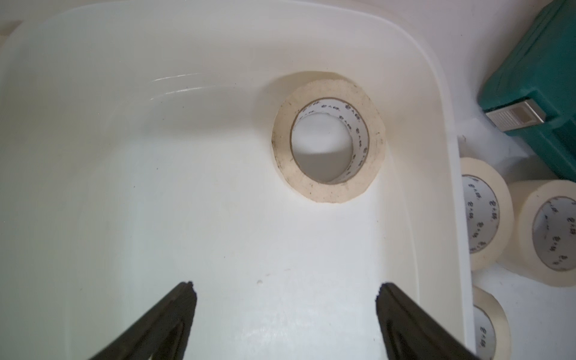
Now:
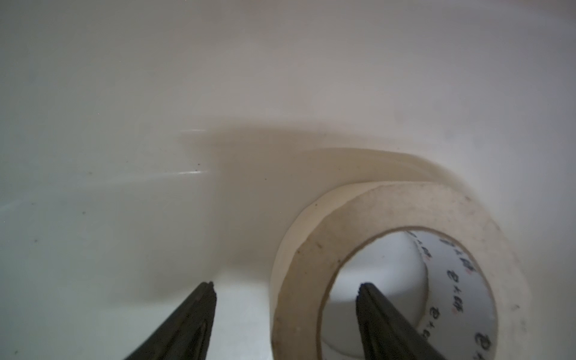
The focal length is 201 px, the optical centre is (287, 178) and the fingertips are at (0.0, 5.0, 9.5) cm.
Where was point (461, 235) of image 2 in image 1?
[352, 101]
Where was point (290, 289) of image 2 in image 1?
[278, 120]
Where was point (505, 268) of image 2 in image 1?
[372, 116]
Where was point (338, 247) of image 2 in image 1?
[297, 105]
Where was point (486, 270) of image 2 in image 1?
[363, 117]
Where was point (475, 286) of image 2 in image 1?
[362, 127]
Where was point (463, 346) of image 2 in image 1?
[359, 157]
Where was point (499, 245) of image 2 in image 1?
[369, 106]
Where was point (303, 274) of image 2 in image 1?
[283, 114]
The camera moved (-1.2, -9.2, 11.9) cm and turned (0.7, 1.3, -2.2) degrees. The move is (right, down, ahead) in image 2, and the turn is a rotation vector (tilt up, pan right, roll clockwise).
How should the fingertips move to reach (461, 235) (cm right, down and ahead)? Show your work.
In image 1: (352, 101)
Lens distortion: small, but non-square pixels can throw off triangulation
Depth ≈ 8.9 cm
Right of the camera ≈ 7.7 cm
Down from the camera ≈ 2.3 cm
Offset = (right, down, depth) - fingertips = (7.7, 2.3, 8.9) - (0.0, 5.0, 9.5) = (7.7, -2.7, -0.6) cm
Would the fingertips close on that exact spot? no
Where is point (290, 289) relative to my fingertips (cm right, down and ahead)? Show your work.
In image 1: (278, 120)
Lens distortion: small, but non-square pixels can throw off triangulation
Depth ≈ 7.9 cm
Right of the camera ≈ 0.1 cm
Down from the camera ≈ 4.1 cm
Offset = (right, down, depth) - fingertips = (0.1, 4.1, 7.9) - (0.0, 5.0, 9.5) = (0.1, -0.9, -1.6) cm
Would the fingertips close on that exact spot? maybe
